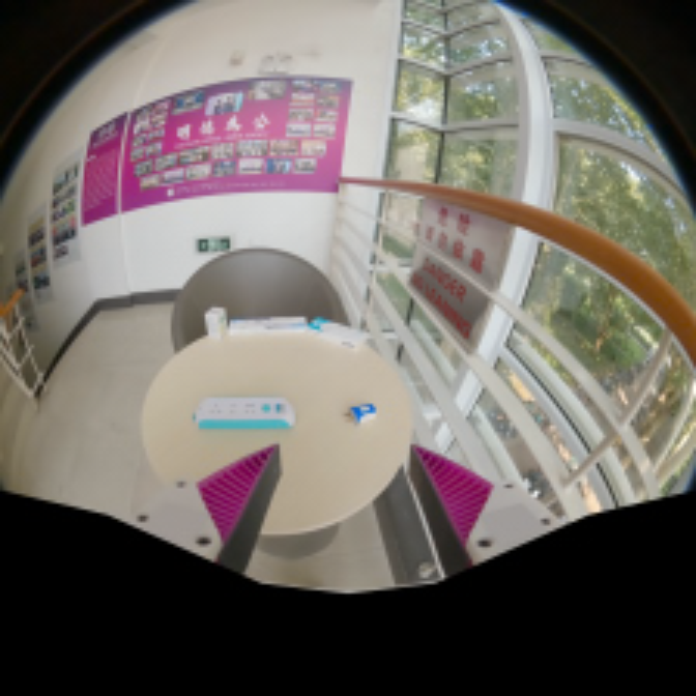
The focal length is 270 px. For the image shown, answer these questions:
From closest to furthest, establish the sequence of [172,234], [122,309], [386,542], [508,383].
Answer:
[386,542] → [508,383] → [172,234] → [122,309]

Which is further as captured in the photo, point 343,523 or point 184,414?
point 343,523

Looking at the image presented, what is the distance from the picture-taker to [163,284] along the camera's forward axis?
2264mm

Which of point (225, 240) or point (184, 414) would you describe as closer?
point (184, 414)

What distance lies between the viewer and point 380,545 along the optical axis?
36.75 inches

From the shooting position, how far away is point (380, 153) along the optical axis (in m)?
1.951

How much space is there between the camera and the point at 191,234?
81.21 inches

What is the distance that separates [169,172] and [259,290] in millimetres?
1780

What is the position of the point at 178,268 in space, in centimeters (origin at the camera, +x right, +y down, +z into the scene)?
(-167.4, -77.2, 222.3)

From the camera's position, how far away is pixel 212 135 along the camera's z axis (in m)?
1.539

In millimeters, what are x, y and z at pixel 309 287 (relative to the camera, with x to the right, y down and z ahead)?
(-193, -294, 1315)

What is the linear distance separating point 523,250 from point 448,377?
1424 millimetres

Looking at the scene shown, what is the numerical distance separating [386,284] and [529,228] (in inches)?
104.68

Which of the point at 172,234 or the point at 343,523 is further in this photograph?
the point at 172,234

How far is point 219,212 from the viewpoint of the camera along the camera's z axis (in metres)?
2.019

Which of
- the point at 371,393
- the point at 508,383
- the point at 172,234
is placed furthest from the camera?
the point at 172,234

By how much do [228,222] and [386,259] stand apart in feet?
5.723

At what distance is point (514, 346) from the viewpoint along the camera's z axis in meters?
1.588

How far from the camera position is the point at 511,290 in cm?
146.3

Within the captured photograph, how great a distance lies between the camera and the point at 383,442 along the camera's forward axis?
486 millimetres

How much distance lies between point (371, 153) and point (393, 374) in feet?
7.252

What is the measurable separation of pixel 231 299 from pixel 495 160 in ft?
6.741

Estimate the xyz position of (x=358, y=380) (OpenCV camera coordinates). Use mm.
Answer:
(24, 77, 622)
